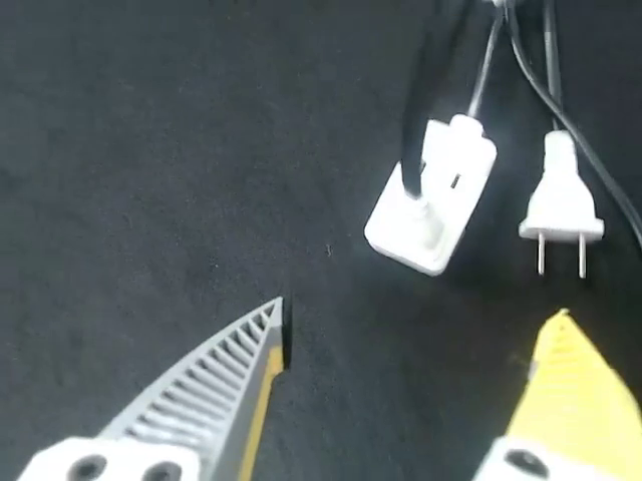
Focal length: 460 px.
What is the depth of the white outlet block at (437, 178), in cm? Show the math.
Actual size ≈ 5.4 cm
Edge pixels: (398, 260), (469, 116)
Size in pixels = sqrt((469 - 398)^2 + (260 - 116)^2) = 161 px
Distance from the camera = focal length * actual size / size in pixels = 460 * 5.4 / 161 = 15.4 cm
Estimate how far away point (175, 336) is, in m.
0.18
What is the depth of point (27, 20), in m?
0.21
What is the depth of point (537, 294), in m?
0.16
